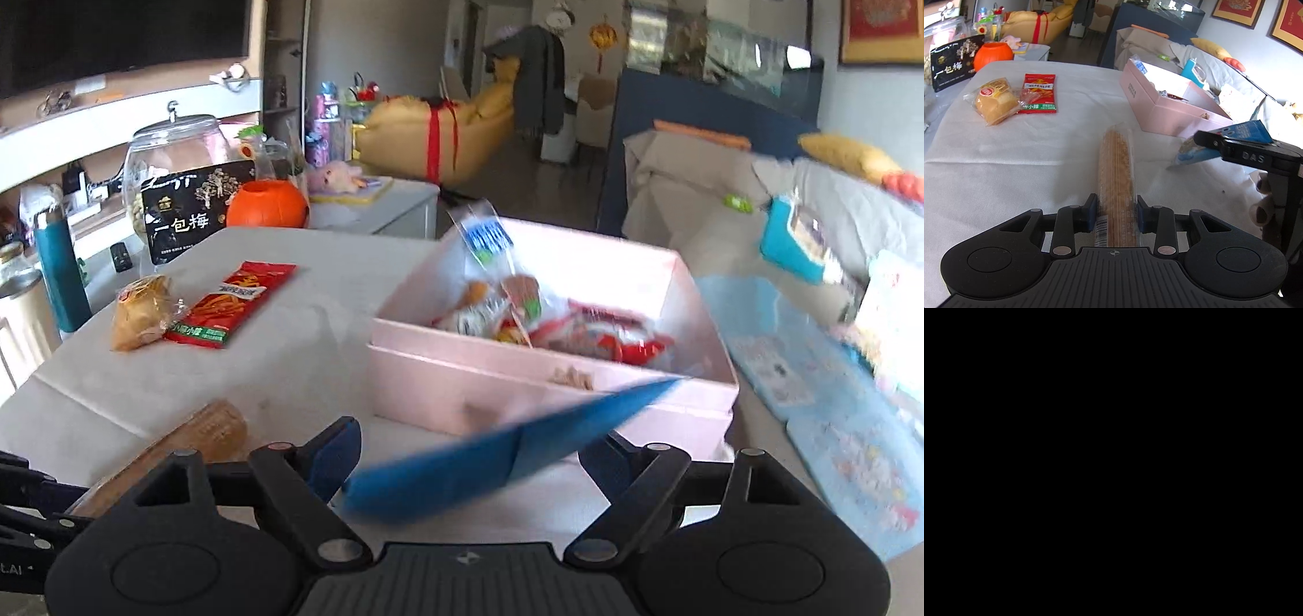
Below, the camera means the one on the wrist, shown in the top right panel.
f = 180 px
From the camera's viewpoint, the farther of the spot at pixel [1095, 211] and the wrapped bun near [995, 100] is the wrapped bun near [995, 100].
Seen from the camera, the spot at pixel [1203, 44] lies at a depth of 1261 millimetres.
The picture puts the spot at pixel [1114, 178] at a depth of 144 millimetres.
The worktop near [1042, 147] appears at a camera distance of 194 millimetres.
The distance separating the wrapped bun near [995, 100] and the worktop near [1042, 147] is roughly 93 millimetres.
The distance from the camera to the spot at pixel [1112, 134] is 189 millimetres.
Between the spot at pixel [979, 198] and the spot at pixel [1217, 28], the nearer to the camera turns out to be the spot at pixel [979, 198].
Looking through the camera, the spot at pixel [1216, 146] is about 163 millimetres away.
